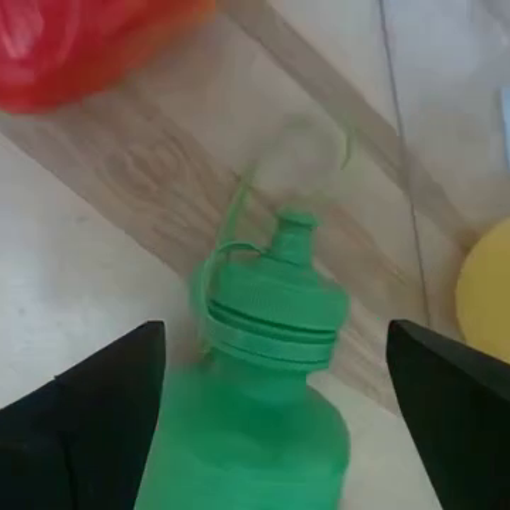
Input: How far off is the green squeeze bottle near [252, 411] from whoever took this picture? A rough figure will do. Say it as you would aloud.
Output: fifteen centimetres
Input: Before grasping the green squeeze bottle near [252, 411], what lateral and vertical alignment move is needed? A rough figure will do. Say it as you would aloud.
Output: one centimetre left and four centimetres down
